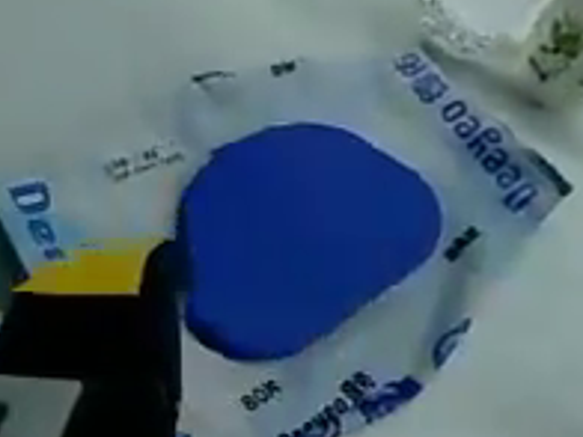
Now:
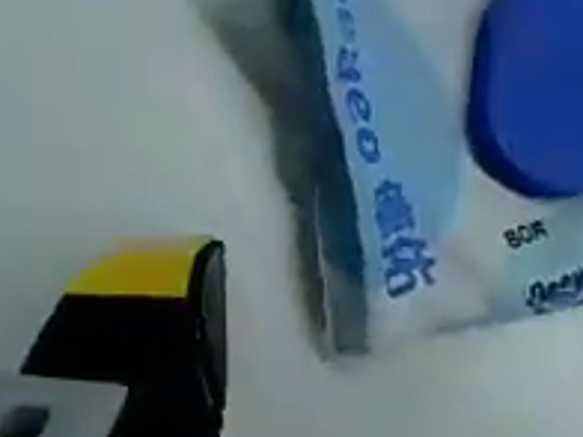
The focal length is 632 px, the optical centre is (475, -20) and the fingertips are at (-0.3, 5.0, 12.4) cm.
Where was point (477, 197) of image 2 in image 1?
[209, 373]
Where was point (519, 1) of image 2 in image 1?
[208, 190]
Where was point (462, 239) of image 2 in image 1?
[204, 413]
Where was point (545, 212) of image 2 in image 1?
[275, 371]
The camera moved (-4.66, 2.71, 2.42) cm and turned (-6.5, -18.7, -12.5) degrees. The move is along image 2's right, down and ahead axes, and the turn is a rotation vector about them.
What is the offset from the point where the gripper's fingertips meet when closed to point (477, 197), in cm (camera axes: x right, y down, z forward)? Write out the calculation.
Same point in image 1: (209, 373)
Lens distortion: too large to triangulate
Depth ≈ 15.4 cm
Right of the camera ≈ 0.0 cm
Down from the camera ≈ 5.5 cm
Offset = (right, down, depth) − fingertips = (0.0, 5.5, 15.4) − (-0.3, 5.0, 12.4) = (0.3, 0.5, 3.0) cm
Would closing now pinch that exact spot? no
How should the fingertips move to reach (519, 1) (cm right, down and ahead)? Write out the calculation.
Same point in image 1: (208, 190)
Lens distortion: too large to triangulate
Depth ≈ 18.6 cm
Right of the camera = (x − centre x) × depth ÷ focal length = (519 − 475) × 18.6 ÷ 632 = 1.3 cm
Down from the camera = (y − centre y) × depth ÷ focal length = (1 − (-20)) × 18.6 ÷ 632 = 0.6 cm
Offset = (right, down, depth) − fingertips = (1.3, 0.6, 18.6) − (-0.3, 5.0, 12.4) = (1.6, -4.4, 6.2) cm
Would closing now pinch that exact spot? no
